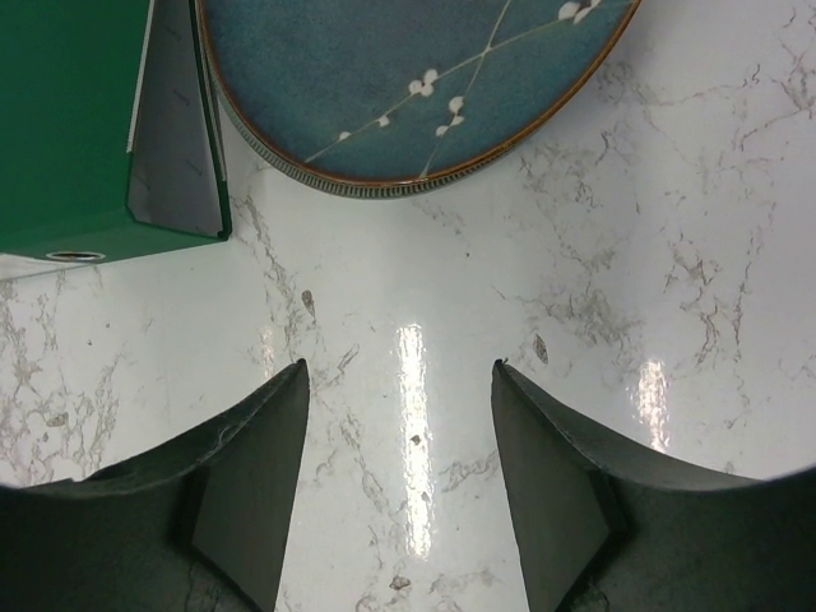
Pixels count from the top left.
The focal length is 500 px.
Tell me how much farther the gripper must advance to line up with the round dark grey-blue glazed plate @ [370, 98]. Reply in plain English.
The approach depth from the fingertips to the round dark grey-blue glazed plate @ [370, 98] is about 14.7 cm.
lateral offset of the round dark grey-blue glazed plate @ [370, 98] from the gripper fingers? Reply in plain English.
In the left-right direction, the round dark grey-blue glazed plate @ [370, 98] is displaced from the claw by 1.4 cm to the left.
